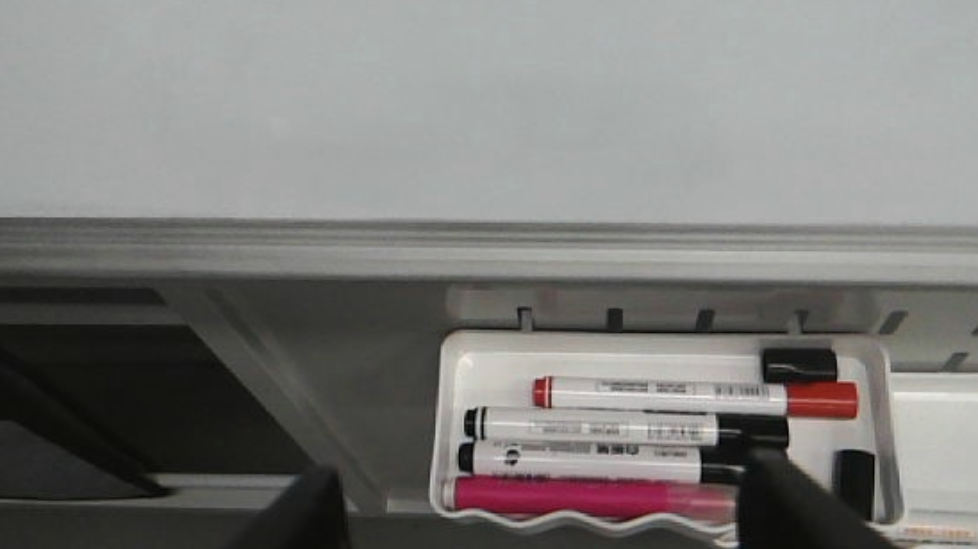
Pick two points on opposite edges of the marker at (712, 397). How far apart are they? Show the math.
True size ≈ 14.3 cm
Endpoints: (532, 394), (857, 400)
Apparent size = √((857 - 532)² + (400 - 394)²) = 325 px
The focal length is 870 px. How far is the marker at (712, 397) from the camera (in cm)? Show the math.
Distance = focal length × true size / apparent size = 870 × 14.3 / 325 = 38.3 cm
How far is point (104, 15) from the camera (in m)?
0.240
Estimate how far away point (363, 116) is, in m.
0.248
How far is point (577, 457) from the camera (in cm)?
37.9
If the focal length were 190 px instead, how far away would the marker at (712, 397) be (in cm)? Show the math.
Distance = focal length × true size / apparent size = 190 × 14.3 / 325 = 8.4 cm
